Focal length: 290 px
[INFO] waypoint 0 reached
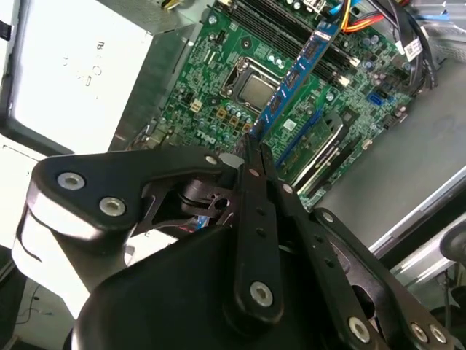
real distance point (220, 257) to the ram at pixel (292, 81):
12.4 cm.
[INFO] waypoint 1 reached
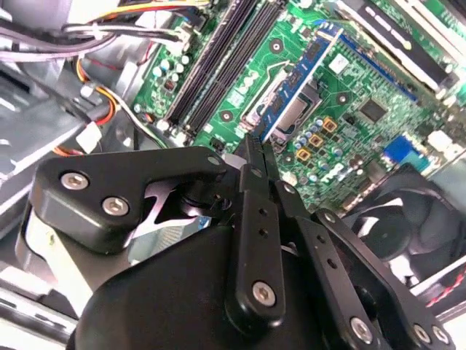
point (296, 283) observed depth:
8.3 cm.
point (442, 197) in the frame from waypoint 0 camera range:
21.7 cm.
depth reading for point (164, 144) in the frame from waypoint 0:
35.5 cm.
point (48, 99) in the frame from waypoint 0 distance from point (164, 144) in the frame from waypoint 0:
15.4 cm.
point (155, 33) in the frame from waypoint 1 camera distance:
20.5 cm.
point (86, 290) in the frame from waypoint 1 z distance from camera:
6.6 cm.
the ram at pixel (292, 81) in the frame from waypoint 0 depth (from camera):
16.9 cm.
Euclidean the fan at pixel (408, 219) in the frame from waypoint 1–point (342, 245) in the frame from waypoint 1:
12.4 cm.
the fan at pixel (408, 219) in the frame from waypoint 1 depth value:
20.3 cm.
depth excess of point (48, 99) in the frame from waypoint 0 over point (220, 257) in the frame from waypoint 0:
13.4 cm.
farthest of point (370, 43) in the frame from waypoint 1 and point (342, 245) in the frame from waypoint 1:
Point (370, 43) in the frame from waypoint 1.
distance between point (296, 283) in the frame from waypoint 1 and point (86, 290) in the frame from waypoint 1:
5.5 cm.
